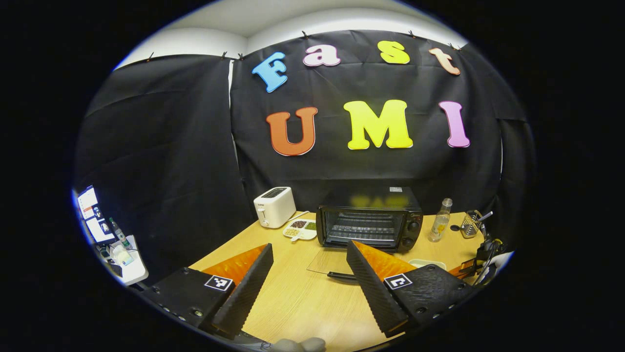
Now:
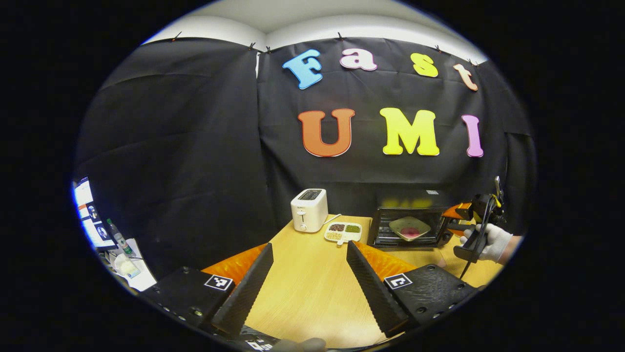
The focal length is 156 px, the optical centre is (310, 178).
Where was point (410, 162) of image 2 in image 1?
[380, 156]
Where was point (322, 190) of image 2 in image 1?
[287, 188]
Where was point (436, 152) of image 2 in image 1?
[409, 144]
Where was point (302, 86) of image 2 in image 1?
[269, 89]
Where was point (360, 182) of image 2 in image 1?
[326, 179]
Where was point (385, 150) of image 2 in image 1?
[350, 146]
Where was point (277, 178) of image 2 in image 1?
[252, 178]
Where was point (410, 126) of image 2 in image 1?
[377, 118]
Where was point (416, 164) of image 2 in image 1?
[387, 158]
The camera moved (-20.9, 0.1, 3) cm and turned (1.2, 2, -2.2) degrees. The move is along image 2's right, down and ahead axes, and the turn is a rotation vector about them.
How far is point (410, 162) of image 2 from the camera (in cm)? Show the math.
Same point in image 1: (380, 156)
Lens distortion: too large to triangulate
Depth ≈ 71.0 cm
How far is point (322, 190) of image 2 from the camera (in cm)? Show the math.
Same point in image 1: (287, 188)
Lens distortion: small
Without the rotation = (287, 188) rotated by (-1.2, -2, 2.2) degrees = (281, 190)
Parallax in x = 281 - 322 = -41 px
Pixels from centre = 281 - 310 = -29 px
Depth = (focal length × move right - pixels from centre × move ahead) / parallax = (156 × (-20.9) - (-29) × 3) / (-41) = (-3260.4 - (-87)) / (-41) = -3173.4 / (-41) = 77.4 cm
